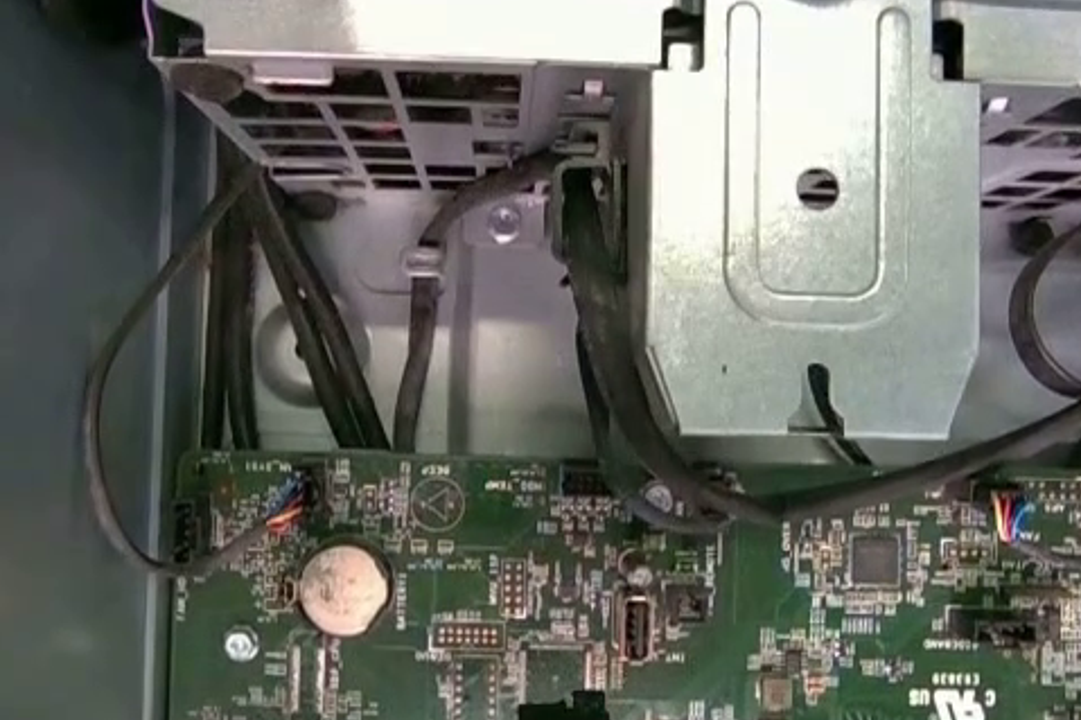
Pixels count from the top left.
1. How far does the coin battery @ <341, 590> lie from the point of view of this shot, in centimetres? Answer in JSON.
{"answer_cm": 19.9}
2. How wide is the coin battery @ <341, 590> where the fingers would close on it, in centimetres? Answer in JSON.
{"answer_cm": 2.0}
